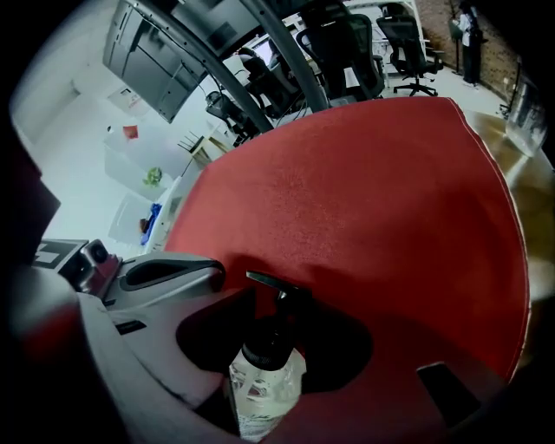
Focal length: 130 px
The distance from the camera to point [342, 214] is 11.6 centimetres.
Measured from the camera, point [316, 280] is 10.6 centimetres away.
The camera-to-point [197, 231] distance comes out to 24.5 centimetres.
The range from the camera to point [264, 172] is 20.4 centimetres.
